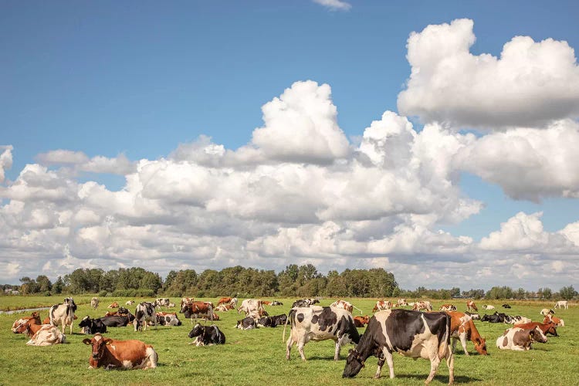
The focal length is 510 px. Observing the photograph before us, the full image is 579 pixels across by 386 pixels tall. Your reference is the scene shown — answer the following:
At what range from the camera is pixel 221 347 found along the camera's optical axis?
2703cm

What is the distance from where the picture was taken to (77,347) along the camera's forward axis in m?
26.3

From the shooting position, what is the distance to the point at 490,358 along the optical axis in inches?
908

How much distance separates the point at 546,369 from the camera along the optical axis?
2064 centimetres

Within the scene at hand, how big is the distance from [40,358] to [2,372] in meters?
3.28

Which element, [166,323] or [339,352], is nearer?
[339,352]

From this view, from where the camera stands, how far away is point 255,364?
21125 millimetres

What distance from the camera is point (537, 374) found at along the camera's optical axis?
766 inches

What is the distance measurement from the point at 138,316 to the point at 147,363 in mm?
16726

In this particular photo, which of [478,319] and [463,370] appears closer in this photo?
[463,370]

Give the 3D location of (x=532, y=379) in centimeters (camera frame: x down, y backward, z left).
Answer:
(673, -1828, -876)

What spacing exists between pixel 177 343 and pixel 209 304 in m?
16.4

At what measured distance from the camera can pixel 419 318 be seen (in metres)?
17.1

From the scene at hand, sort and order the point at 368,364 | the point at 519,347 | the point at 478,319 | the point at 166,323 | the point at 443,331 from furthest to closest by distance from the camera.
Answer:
the point at 478,319, the point at 166,323, the point at 519,347, the point at 368,364, the point at 443,331

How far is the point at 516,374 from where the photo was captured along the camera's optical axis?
1912cm

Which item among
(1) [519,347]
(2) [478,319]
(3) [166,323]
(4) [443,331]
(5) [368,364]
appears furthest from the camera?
(2) [478,319]

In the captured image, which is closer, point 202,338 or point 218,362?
point 218,362

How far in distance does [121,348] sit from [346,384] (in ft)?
30.7

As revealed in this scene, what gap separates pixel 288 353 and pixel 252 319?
16872 millimetres

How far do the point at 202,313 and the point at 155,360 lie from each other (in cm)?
2418

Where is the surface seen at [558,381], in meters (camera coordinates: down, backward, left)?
(6.69, -17.95, -9.53)

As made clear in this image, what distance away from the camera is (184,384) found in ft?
55.7

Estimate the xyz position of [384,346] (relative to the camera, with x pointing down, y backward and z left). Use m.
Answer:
(5.35, -17.67, -3.30)
